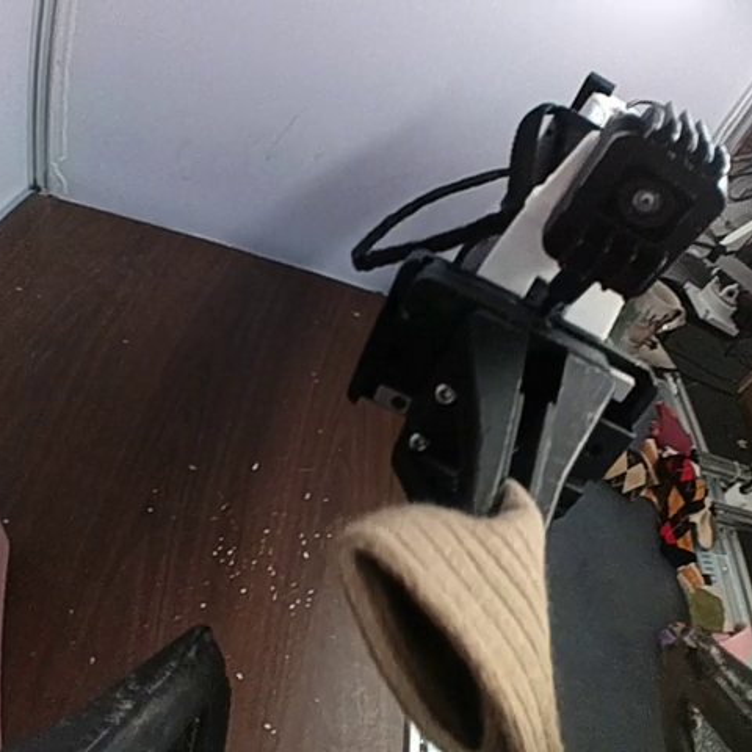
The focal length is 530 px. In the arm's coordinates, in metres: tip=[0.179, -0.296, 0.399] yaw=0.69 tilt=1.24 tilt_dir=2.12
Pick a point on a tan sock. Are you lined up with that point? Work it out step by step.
Tan sock: pixel (445, 583)
Spot straight below the gripper: (445, 665)
Error right in the image ≈ -0.014 m
Error up in the image ≈ 0.001 m
Image right, in the arm's axes = (cos(yaw), sin(yaw)) = (cos(0.69), sin(0.69)) = (0.771, 0.637)
Image up, in the arm's axes = (-sin(yaw), cos(yaw)) = (-0.637, 0.771)
Move = error right × image right + error up × image up = -0.014 × (0.771, 0.637) + 0.001 × (-0.637, 0.771) = (-0.011, -0.008) m
Goal = tip + move = (0.179, -0.296) + (-0.011, -0.008) = (0.168, -0.304) m
Length of the move = √((-0.011)² + (-0.008)²) = 0.014 m
Lined up (within 0.02 m)? 0.014 < 0.02, so yes
